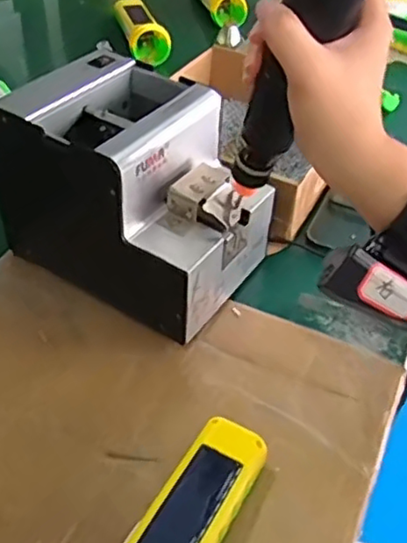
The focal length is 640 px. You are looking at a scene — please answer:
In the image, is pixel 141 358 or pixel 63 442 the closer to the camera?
pixel 63 442

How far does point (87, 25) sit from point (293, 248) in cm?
87.2

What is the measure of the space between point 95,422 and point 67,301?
0.370 ft

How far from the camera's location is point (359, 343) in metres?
0.50

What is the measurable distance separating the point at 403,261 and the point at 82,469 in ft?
0.78

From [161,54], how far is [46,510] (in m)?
0.60

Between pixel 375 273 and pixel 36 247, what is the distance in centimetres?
28.6

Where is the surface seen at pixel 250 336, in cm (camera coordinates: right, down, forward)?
(3.6, 5.0, 49.7)

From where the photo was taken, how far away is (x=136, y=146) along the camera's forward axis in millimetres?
429

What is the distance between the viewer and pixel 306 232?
571 mm

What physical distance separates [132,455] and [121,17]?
2.189 ft

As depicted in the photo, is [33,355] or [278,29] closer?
[278,29]

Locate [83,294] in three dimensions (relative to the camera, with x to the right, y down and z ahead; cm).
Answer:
(-9.5, 1.8, 51.6)

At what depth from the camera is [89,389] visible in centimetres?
45.1

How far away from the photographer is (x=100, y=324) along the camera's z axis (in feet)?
1.62

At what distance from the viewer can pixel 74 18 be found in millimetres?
1237

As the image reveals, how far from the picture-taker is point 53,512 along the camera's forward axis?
1.300ft

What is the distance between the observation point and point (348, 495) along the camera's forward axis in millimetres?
410

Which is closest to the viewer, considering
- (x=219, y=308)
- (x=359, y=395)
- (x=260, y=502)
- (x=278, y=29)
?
(x=278, y=29)

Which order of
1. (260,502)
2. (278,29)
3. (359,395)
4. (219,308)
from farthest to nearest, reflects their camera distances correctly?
1. (219,308)
2. (359,395)
3. (260,502)
4. (278,29)

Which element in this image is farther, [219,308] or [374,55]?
[219,308]

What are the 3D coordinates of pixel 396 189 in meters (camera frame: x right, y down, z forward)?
(0.111, -0.047, 0.363)

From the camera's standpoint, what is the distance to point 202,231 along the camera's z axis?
1.521ft
